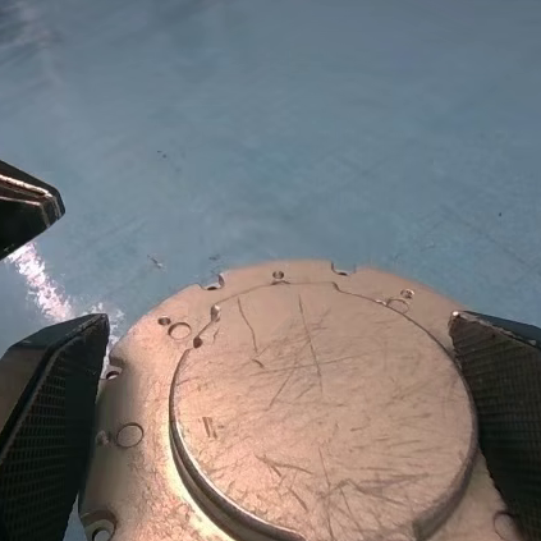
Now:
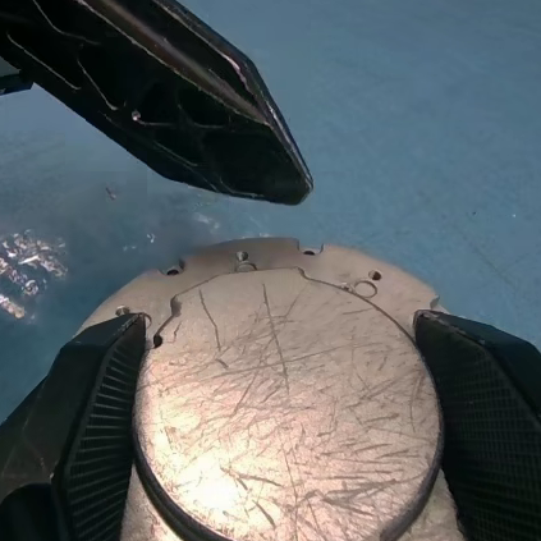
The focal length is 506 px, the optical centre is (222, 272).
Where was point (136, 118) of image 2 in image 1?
moved
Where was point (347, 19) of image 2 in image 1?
[357, 63]
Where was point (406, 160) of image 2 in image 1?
[425, 179]
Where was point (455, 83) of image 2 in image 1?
[469, 97]
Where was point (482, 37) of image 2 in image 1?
[493, 48]
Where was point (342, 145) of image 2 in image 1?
[361, 178]
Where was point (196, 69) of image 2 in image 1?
moved
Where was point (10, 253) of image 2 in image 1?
hidden
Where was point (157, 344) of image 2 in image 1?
moved
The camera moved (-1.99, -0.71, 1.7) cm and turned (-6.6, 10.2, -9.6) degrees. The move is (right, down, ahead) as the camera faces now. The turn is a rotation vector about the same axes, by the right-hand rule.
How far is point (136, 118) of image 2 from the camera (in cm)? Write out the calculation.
Match in image 1: it moved, so can't triangulate
Depth: about 10.5 cm
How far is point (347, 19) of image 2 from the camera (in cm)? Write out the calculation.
Match in image 1: (357, 63)
Lens distortion: small
Corrected for the turn = (357, 63) rotated by (6.6, -10.2, 9.6) degrees = (307, 20)
Disparity in x = 307 - 347 = -40 px
Pixels from centre = 307 - 222 = 85 px
Depth = (focal length * move right - pixels from centre * move ahead) / disparity = (506 * (-1.99) - 85 * 1.7) / (-40) = (-1006.94 - 144.5) / (-40) = -1151.44 / (-40) = 28.8 cm
